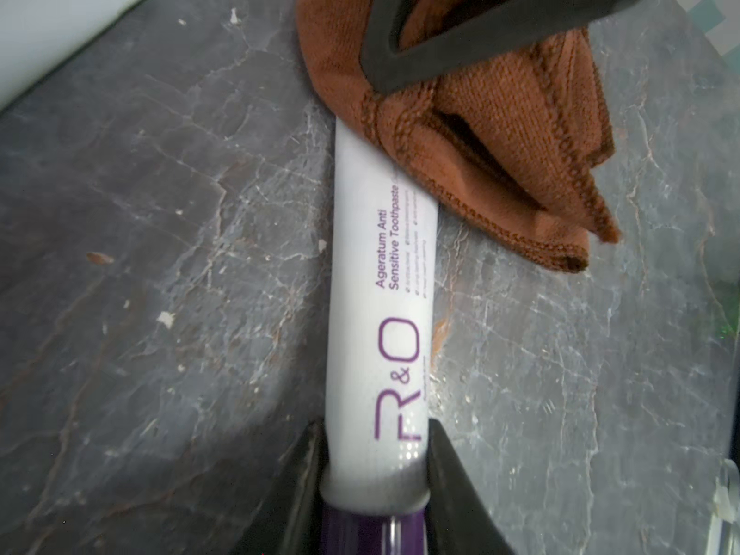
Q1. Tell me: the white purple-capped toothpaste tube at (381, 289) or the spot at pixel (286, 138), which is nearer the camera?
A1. white purple-capped toothpaste tube at (381, 289)

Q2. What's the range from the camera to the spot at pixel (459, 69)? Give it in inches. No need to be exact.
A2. 4

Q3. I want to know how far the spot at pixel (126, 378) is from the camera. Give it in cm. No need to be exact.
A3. 9

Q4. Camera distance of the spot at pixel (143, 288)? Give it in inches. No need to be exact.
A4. 4

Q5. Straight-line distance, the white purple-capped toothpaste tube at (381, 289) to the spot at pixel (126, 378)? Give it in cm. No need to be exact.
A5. 8

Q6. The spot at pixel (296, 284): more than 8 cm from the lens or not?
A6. yes

